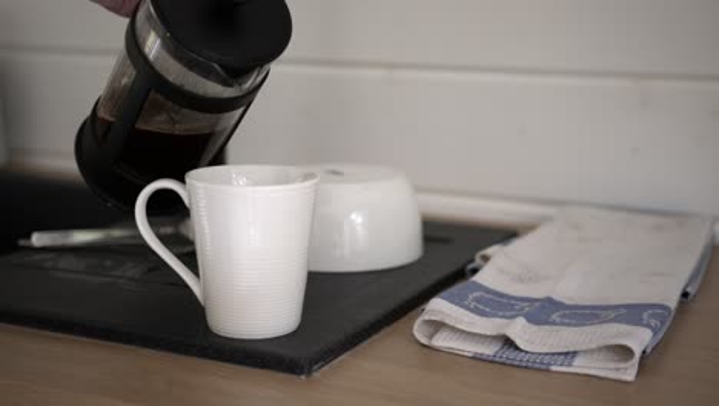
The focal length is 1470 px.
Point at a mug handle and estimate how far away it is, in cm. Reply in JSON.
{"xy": [152, 236], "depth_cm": 97.9}
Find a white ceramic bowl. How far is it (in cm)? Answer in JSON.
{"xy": [363, 219], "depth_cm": 111.3}
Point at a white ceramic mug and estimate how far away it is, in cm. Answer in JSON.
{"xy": [245, 245], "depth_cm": 93.5}
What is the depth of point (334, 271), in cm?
111.3
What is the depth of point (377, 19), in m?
1.371
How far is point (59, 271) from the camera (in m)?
1.113
